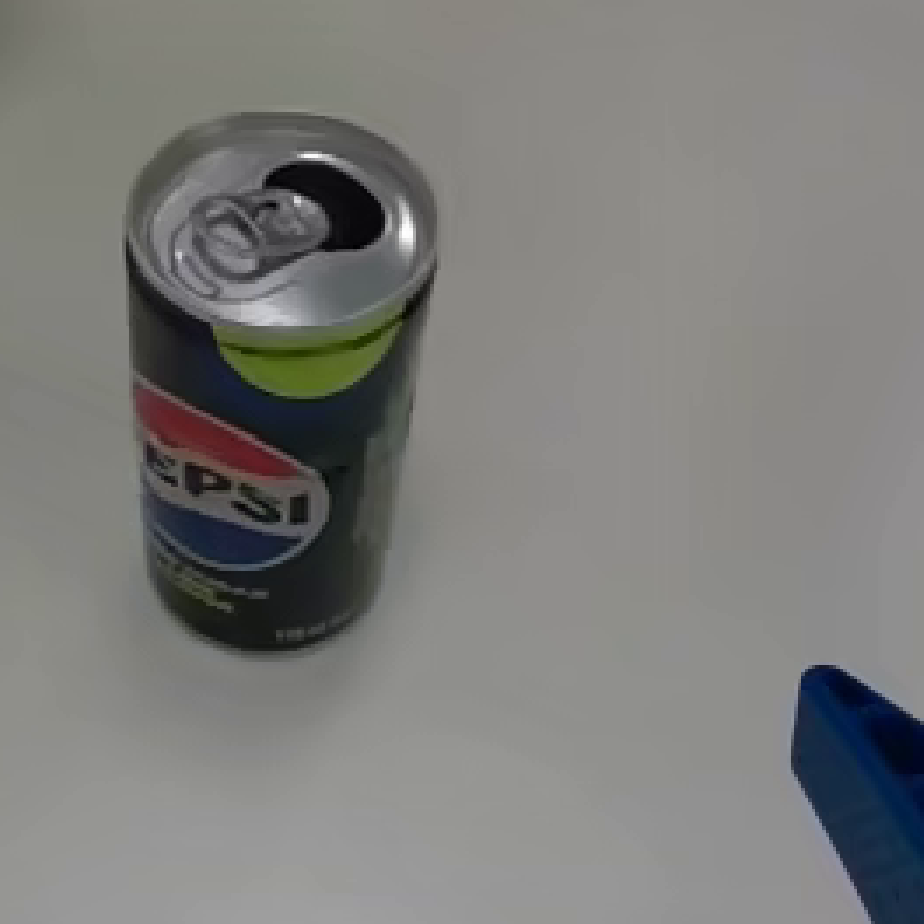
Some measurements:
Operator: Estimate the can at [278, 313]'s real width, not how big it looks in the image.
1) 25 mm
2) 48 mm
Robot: 2
